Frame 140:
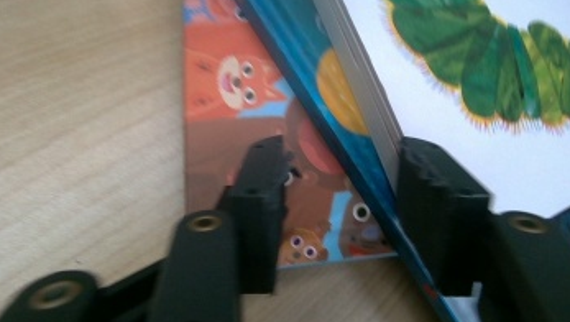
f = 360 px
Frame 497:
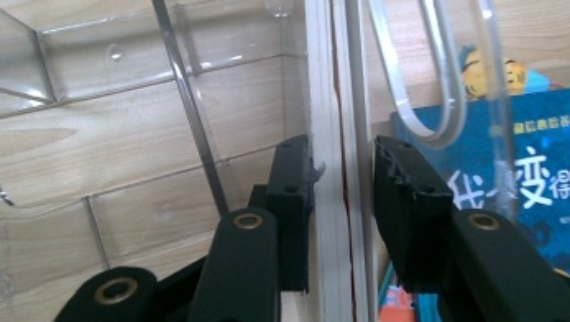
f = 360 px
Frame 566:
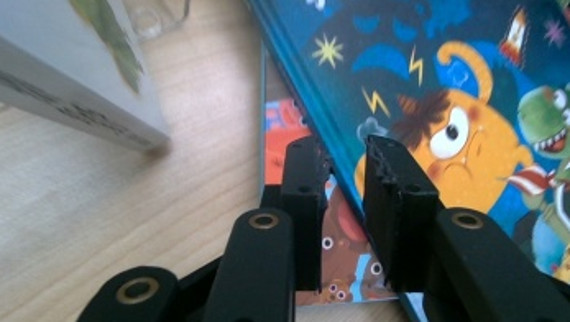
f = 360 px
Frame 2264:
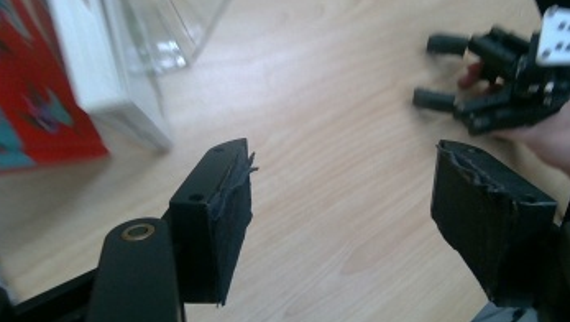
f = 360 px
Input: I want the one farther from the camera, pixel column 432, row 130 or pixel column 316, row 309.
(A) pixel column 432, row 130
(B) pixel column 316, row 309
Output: A
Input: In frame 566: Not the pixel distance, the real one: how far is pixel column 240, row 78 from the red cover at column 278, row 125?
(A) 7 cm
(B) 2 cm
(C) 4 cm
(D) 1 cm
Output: C
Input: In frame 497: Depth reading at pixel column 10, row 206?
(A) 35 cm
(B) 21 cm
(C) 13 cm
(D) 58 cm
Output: B
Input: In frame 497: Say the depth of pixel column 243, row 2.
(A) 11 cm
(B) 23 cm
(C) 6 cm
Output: B
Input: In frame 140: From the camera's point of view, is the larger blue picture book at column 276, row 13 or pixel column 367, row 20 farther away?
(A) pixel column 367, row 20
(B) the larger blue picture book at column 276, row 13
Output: B
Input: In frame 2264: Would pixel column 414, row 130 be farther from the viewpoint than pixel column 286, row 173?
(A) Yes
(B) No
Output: A
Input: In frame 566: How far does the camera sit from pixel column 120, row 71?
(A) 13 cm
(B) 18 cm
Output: A
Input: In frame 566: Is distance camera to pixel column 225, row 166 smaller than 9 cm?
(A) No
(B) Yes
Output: A
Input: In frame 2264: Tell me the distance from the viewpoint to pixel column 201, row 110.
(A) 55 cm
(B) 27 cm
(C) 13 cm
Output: B
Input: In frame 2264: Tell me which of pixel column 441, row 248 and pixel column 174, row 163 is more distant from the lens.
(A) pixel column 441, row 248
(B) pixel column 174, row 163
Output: A
